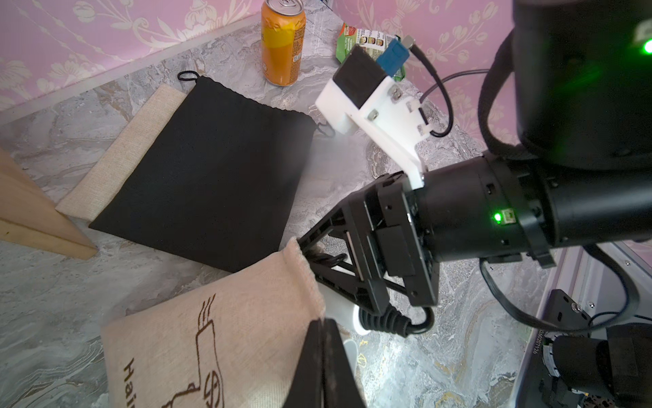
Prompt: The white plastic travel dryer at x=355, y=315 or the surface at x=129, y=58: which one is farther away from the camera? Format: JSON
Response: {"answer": "surface at x=129, y=58"}

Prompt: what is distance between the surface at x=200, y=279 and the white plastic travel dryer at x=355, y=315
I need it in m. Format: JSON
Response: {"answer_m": 0.205}

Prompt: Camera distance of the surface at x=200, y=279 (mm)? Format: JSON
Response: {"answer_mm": 280}

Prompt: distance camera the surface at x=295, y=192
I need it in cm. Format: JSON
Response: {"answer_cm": 31.4}

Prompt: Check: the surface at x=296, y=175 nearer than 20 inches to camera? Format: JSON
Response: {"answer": true}

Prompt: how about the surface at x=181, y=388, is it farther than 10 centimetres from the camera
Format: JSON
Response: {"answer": true}

